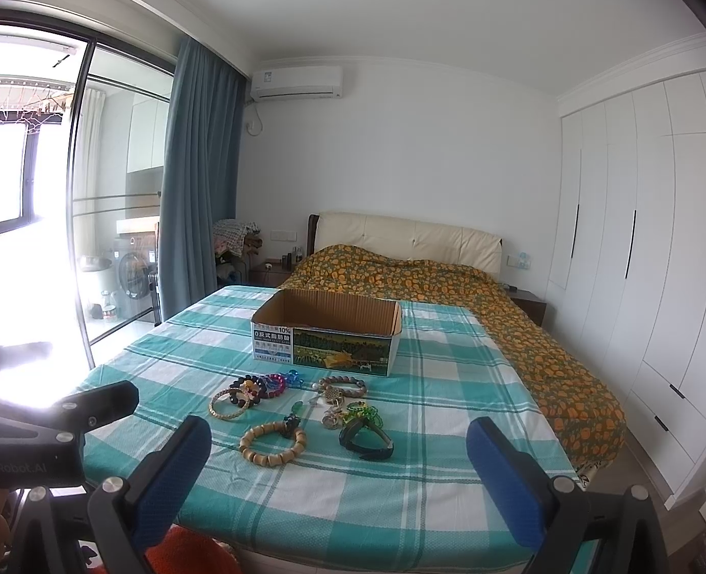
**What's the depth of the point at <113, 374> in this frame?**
18.3 in

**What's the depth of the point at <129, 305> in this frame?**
94.5 in

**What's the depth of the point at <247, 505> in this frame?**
10.5 in

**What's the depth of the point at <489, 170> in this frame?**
101.6 in

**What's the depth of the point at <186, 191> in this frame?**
73.3 in

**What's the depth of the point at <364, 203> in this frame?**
109.3 in

